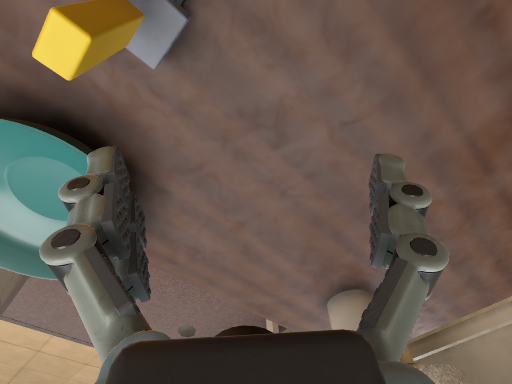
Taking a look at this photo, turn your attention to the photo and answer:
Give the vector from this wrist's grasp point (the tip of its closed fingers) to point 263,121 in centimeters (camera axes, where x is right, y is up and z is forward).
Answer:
(1.0, 6.6, 15.5)

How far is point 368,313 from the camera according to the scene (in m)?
0.076

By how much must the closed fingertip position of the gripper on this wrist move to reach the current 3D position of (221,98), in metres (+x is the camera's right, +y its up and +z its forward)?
(-0.032, 0.084, 0.139)

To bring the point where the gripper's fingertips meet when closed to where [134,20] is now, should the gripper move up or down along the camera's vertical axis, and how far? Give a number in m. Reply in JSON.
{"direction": "up", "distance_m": 0.097}

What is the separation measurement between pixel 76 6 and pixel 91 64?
26 millimetres

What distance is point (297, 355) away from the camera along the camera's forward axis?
0.033 m

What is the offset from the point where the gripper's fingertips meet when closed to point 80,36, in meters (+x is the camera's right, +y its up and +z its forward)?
(-0.074, 0.060, -0.019)

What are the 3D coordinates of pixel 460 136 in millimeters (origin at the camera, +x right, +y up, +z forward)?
(224, 61, 318)

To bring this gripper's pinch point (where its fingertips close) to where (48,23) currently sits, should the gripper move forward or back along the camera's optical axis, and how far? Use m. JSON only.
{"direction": "back", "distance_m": 0.023}

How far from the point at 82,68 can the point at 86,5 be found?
3.1 centimetres

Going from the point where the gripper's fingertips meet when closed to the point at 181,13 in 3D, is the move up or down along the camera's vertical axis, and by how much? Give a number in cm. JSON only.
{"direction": "up", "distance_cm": 12.6}

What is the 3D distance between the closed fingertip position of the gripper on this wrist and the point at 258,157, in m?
0.184

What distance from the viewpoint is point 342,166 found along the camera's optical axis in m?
0.337

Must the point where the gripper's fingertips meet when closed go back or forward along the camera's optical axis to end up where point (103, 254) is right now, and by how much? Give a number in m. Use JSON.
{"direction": "back", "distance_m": 0.061}

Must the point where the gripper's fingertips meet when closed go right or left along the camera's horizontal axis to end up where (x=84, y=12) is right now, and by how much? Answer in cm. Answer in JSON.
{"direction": "left", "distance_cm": 7.8}

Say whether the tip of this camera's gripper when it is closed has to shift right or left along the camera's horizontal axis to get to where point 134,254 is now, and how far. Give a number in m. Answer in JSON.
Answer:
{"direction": "left", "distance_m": 0.046}

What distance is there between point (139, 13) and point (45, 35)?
8.0 centimetres

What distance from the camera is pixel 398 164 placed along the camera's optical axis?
0.130 m

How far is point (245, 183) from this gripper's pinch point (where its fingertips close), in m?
0.203

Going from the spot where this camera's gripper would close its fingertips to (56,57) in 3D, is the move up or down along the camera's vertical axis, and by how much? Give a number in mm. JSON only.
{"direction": "up", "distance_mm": 53}
